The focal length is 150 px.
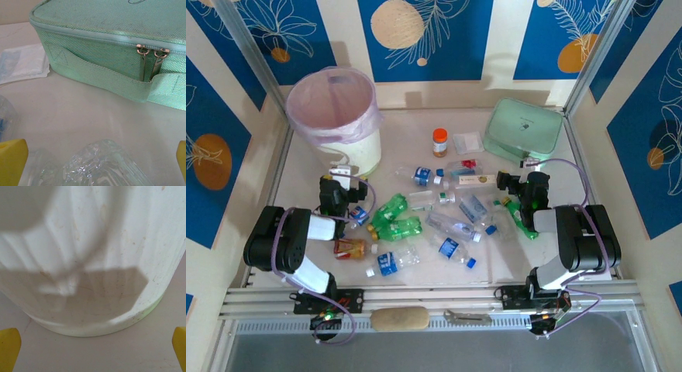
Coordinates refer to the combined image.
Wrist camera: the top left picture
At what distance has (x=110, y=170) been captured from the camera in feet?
0.48

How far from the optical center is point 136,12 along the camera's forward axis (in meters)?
0.16

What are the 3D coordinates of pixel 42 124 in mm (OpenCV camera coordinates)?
(-63, 39, 192)

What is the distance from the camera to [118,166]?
147 mm

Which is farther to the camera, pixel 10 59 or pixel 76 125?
pixel 10 59

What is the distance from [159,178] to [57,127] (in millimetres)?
122

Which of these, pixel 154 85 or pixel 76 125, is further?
pixel 76 125

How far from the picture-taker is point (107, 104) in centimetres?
19.6

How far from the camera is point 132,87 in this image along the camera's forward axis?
14.6 cm

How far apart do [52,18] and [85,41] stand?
0.06 meters

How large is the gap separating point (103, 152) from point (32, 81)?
158mm

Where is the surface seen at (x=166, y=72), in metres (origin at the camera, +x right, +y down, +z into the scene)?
(0.067, -0.019, 0.135)

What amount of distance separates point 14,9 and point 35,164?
413 mm

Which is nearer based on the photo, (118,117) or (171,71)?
(171,71)

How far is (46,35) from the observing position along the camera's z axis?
18.2cm

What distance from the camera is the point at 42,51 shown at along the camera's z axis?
28.3 centimetres

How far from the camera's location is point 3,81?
0.25 meters
